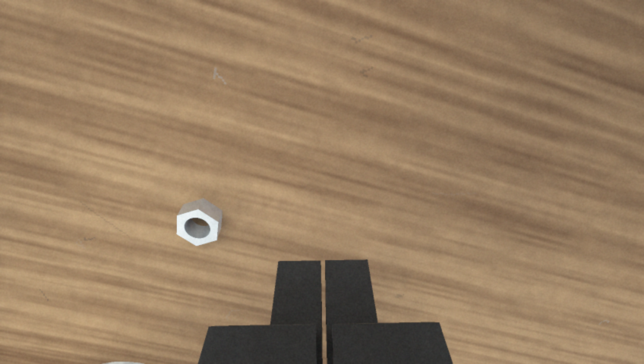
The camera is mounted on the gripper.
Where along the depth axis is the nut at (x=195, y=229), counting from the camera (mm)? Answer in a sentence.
The nut at (x=195, y=229) has a depth from the camera of 131 mm.

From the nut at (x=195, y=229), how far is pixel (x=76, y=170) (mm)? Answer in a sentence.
The nut at (x=195, y=229) and pixel (x=76, y=170) are 41 mm apart.

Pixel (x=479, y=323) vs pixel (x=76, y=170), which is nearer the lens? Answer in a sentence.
Weighing pixel (x=479, y=323) against pixel (x=76, y=170) for camera distance, the nearer is pixel (x=76, y=170).

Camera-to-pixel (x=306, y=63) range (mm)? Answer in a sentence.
The camera is separated from pixel (x=306, y=63) by 107 mm.

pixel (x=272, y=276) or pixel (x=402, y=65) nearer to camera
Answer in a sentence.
Pixel (x=272, y=276) and pixel (x=402, y=65) differ in depth, and the closer of them is pixel (x=402, y=65).

